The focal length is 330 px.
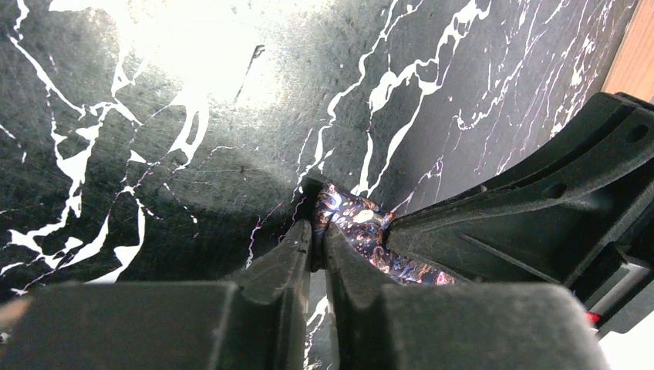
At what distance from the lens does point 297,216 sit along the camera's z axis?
0.481 feet

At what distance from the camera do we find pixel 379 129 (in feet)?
0.529

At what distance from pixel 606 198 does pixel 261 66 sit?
0.147m

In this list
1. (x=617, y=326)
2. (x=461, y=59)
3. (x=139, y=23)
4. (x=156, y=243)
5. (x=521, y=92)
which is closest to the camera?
(x=139, y=23)

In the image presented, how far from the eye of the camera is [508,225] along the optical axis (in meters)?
0.153

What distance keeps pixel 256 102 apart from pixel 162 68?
0.032 meters

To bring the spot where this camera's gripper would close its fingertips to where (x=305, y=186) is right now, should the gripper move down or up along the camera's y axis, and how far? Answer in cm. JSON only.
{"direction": "up", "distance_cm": 1.8}

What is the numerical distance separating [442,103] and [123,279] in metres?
0.172

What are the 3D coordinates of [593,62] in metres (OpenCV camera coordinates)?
(0.260, -0.120, 0.314)

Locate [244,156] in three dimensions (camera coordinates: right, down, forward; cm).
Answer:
(-2.8, -1.1, 12.2)

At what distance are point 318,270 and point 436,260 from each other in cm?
6.0

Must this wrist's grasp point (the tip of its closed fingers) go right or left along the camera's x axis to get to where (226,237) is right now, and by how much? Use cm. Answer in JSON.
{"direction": "left", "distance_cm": 3.4}

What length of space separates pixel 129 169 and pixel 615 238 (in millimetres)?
183

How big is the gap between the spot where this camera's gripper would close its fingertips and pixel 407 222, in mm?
51

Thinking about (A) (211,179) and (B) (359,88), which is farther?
(B) (359,88)

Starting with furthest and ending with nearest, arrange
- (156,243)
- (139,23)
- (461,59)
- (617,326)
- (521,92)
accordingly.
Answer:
(521,92) → (461,59) → (617,326) → (156,243) → (139,23)

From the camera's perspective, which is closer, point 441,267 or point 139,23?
point 139,23

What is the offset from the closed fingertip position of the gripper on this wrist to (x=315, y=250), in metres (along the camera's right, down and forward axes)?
(0.000, 0.010, -0.003)

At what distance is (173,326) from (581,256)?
168 mm

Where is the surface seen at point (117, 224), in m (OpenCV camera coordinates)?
(-0.063, 0.011, 0.103)

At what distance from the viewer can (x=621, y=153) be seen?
4.89 inches

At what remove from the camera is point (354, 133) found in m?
0.152

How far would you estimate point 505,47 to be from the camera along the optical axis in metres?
0.210

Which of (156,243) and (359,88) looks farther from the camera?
(359,88)

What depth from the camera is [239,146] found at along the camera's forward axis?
0.119 metres

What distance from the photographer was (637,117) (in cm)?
12.6

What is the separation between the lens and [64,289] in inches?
1.32
